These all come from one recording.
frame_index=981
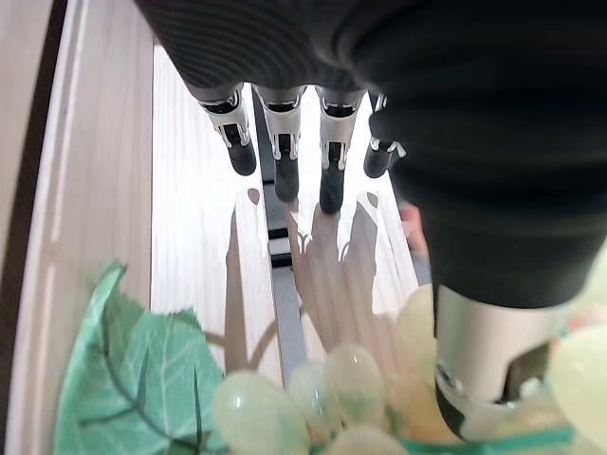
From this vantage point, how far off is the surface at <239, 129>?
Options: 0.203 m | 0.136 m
0.136 m
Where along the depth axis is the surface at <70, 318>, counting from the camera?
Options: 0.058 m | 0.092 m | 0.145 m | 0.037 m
0.092 m
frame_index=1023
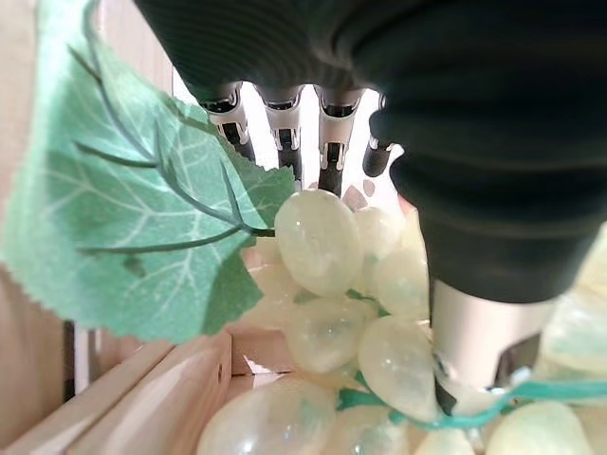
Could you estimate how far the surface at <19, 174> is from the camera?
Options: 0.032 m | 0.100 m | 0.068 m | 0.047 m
0.068 m
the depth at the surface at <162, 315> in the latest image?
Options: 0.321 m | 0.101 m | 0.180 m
0.101 m
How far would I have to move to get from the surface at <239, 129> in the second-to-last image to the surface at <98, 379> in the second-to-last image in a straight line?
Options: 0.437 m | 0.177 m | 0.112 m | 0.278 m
0.112 m
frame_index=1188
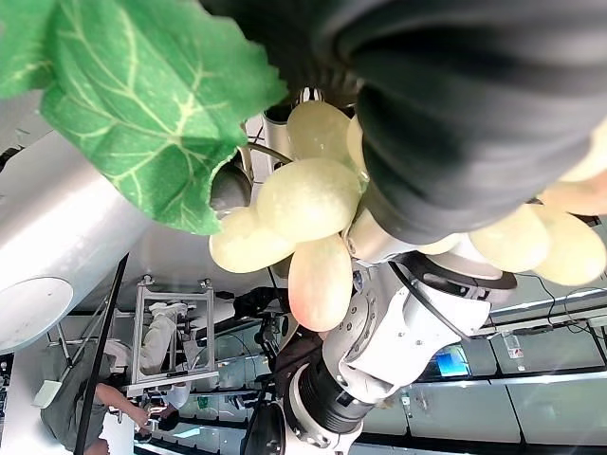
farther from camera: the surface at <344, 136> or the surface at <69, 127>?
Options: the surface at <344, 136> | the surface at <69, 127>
the surface at <344, 136>
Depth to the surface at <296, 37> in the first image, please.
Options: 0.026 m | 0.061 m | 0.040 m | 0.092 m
0.061 m
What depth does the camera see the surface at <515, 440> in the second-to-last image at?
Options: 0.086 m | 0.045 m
0.086 m
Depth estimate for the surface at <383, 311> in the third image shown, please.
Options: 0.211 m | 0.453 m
0.211 m
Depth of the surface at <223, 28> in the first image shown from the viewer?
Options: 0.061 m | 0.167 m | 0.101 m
0.061 m
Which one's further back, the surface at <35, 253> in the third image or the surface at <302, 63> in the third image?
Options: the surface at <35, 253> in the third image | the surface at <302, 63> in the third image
the surface at <35, 253> in the third image
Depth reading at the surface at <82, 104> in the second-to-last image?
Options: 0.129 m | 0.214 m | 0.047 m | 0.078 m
0.078 m
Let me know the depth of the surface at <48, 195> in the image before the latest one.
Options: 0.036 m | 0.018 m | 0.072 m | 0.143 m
0.072 m
